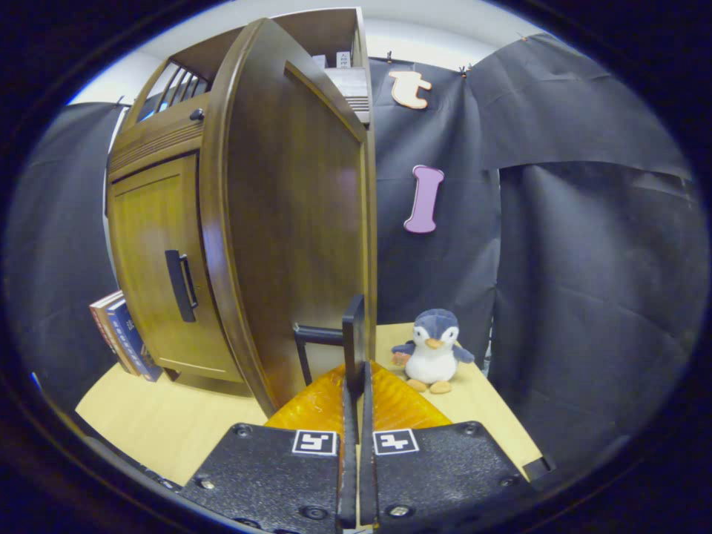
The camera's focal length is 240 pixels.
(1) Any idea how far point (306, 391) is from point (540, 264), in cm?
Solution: Straight line: 85.2 cm.
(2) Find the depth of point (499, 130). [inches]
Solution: About 26.8 in from the camera.
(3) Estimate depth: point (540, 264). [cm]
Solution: Estimated at 63.6 cm.
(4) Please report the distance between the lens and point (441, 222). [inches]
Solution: Estimated at 34.8 in.
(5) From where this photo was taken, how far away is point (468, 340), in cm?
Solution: Its depth is about 101.4 cm.
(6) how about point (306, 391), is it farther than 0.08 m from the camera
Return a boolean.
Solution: True
